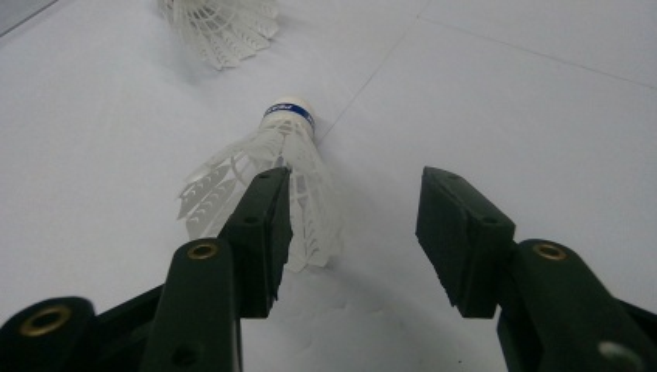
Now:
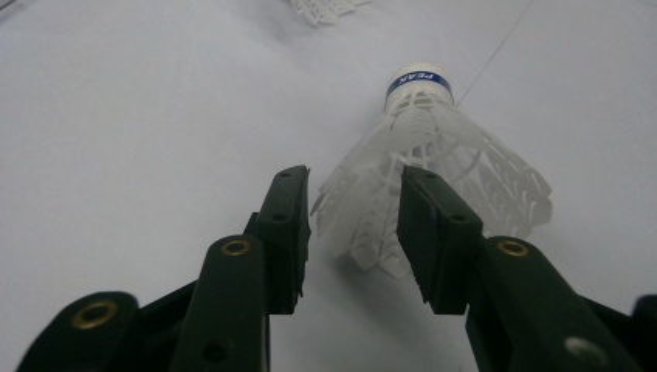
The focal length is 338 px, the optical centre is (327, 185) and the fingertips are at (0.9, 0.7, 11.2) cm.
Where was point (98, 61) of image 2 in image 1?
[34, 107]
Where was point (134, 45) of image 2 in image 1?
[67, 92]
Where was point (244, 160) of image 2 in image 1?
[153, 184]
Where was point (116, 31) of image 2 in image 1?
[53, 81]
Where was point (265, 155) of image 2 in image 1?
[171, 179]
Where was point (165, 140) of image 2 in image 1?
[87, 171]
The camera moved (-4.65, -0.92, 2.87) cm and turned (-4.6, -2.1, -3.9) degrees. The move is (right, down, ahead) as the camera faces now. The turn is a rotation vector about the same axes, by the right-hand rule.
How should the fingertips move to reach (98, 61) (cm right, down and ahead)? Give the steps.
In image 1: (34, 107)
Lens distortion: small
Corrected for the turn = (34, 107) rotated by (4.6, 2.1, 3.9) degrees = (55, 61)
Disparity in x = 55 - 98 = -43 px
Pixels from centre = 55 - 327 = -272 px
Depth = (focal length · move right - pixels from centre · move ahead) / disparity = (338 · (-4.65) - (-272) · 2.87) / (-43) = (-1571.7 - (-780.64)) / (-43) = -791.06 / (-43) = 18.4 cm
Right of the camera ≈ -12.7 cm
Down from the camera ≈ -6.8 cm
Offset = (right, down, depth) - fingertips = (-12.7, -6.8, 18.4) - (0.9, 0.7, 11.2) = (-13.6, -7.5, 7.2) cm
Between the fingers? no
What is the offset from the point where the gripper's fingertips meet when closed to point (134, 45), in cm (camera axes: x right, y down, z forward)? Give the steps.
In image 1: (67, 92)
Lens distortion: small
Corrected for the turn = (67, 92) rotated by (4.6, 2.1, 3.9) degrees = (87, 48)
Disparity in x = 87 - 134 = -47 px
Pixels from centre = 87 - 327 = -240 px
Depth = (focal length · move right - pixels from centre · move ahead) / disparity = (338 · (-4.65) - (-240) · 2.87) / (-47) = (-1571.7 - (-688.8)) / (-47) = -882.9 / (-47) = 18.8 cm
Right of the camera = (x - centre x) · depth / focal length = (134 - 327) · 18.8 / 338 = -10.7 cm
Down from the camera = (y - centre y) · depth / focal length = (45 - 185) · 18.8 / 338 = -7.8 cm
Offset = (right, down, depth) - fingertips = (-10.7, -7.8, 18.8) - (0.9, 0.7, 11.2) = (-11.6, -8.5, 7.6) cm
Between the fingers? no
